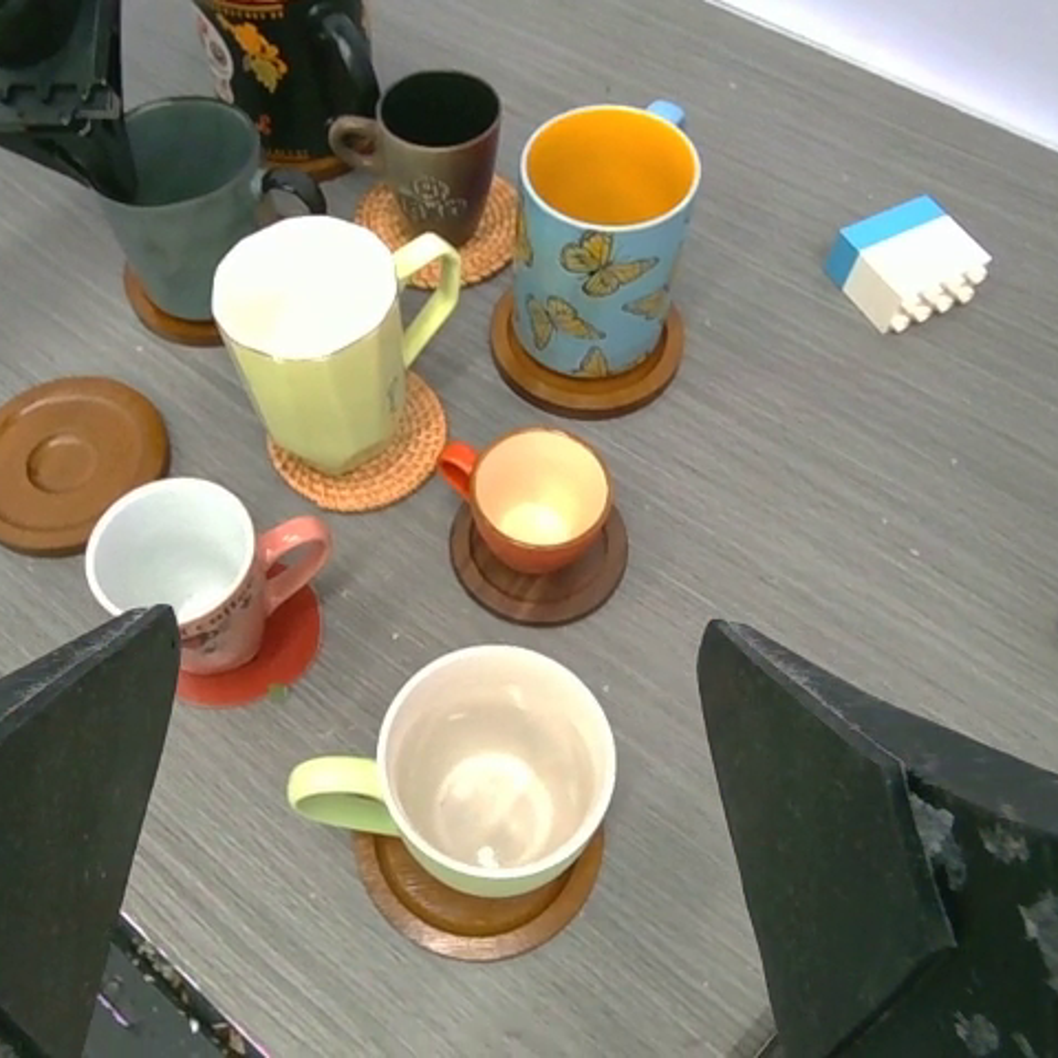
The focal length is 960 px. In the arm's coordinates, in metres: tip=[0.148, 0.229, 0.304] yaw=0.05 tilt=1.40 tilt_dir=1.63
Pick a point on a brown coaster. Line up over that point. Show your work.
Brown coaster: pixel (466, 926)
Where the gripper would land: (465, 870)
Offset right in the image: about -0.002 m
Offset up in the image: about -0.006 m
Image right, in the arm's axes = (cos(yaw), sin(yaw)) = (cos(0.05), sin(0.05)) = (0.999, 0.050)
Image up, in the arm's axes = (-sin(yaw), cos(yaw)) = (-0.050, 0.999)
Move = offset right * image right + offset up * image up = -0.002 * (0.999, 0.050) + (-0.006) * (-0.050, 0.999) = (-0.002, -0.006) m
Goal = tip + move = (0.148, 0.229) + (-0.002, -0.006) = (0.146, 0.223) m
Distance to move = sqrt((-0.002)^2 + (-0.006)^2) = 0.006 m
Lined up already (within 0.02 m)? 0.006 < 0.02, so yes
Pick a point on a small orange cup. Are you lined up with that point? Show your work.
Small orange cup: pixel (536, 483)
Where the gripper would land: (465, 870)
Offset right in the image: about 0.032 m
Offset up in the image: about 0.177 m
Image right, in the arm's axes = (cos(yaw), sin(yaw)) = (cos(0.05), sin(0.05)) = (0.999, 0.050)
Image up, in the arm's axes = (-sin(yaw), cos(yaw)) = (-0.050, 0.999)
Move = offset right * image right + offset up * image up = 0.032 * (0.999, 0.050) + 0.177 * (-0.050, 0.999) = (0.023, 0.178) m
Goal = tip + move = (0.148, 0.229) + (0.023, 0.178) = (0.171, 0.407) m
Distance to move = sqrt(0.023^2 + 0.178^2) = 0.179 m
Lined up (within 0.02 m)? 0.179 >= 0.02, so no
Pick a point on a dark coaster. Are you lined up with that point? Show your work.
Dark coaster: pixel (69, 446)
Where the gripper would land: (465, 870)
Offset right in the image: about -0.217 m
Offset up in the image: about 0.236 m
Image right, in the arm's axes = (cos(yaw), sin(yaw)) = (cos(0.05), sin(0.05)) = (0.999, 0.050)
Image up, in the arm's axes = (-sin(yaw), cos(yaw)) = (-0.050, 0.999)
Move = offset right * image right + offset up * image up = -0.217 * (0.999, 0.050) + 0.236 * (-0.050, 0.999) = (-0.229, 0.225) m
Goal = tip + move = (0.148, 0.229) + (-0.229, 0.225) = (-0.081, 0.454) m
Distance to move = sqrt((-0.229)^2 + 0.225^2) = 0.321 m
Lined up (within 0.02 m)? 0.321 >= 0.02, so no
